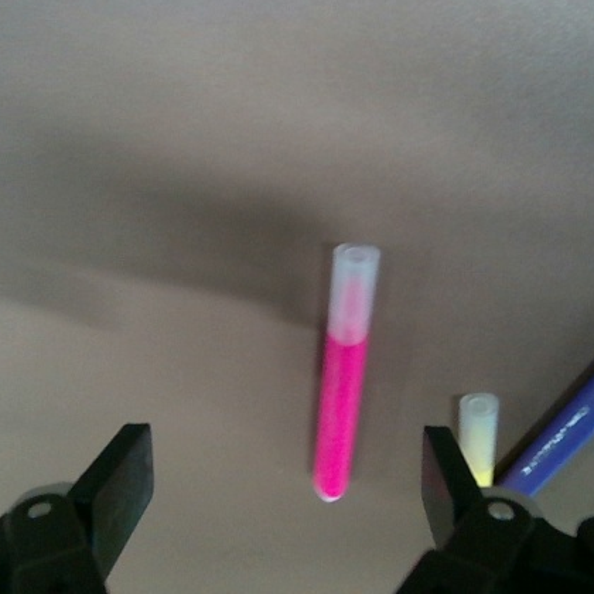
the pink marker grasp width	0.7 in
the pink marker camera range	8.3 in
